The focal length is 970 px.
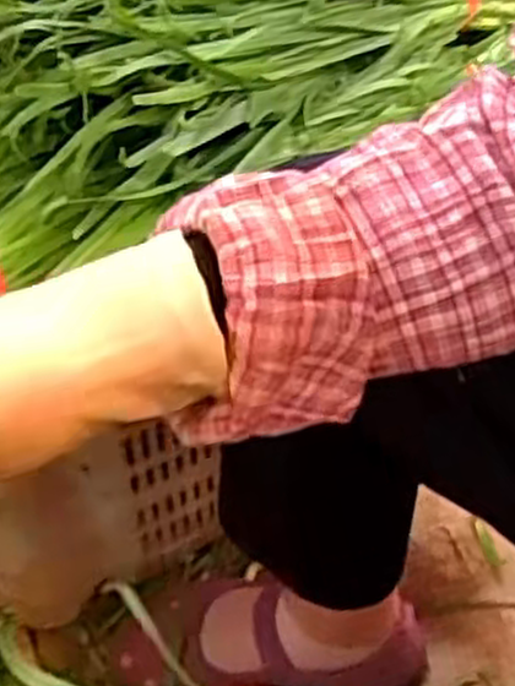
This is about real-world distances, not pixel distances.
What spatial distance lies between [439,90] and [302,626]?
1.294 ft

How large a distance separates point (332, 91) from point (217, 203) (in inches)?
12.87

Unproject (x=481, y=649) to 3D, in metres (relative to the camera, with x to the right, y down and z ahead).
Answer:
(0.181, 0.242, 0.803)

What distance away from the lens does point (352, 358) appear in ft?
1.192

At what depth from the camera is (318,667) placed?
72.8cm

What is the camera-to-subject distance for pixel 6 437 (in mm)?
322

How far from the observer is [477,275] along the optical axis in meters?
0.360

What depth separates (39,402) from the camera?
1.047 ft

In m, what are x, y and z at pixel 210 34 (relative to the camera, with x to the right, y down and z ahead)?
(-0.032, -0.205, 0.625)

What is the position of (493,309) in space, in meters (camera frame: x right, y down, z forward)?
(0.092, -0.013, 0.370)

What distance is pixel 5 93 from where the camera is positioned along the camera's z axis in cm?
64.1

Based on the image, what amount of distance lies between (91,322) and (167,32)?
350 millimetres

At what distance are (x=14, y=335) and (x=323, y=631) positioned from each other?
47.3 centimetres

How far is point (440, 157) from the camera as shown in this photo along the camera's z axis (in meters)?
0.362

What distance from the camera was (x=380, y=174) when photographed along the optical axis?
14.23 inches

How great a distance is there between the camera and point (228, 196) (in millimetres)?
356

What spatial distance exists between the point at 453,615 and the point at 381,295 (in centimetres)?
53.1

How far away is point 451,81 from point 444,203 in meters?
0.343
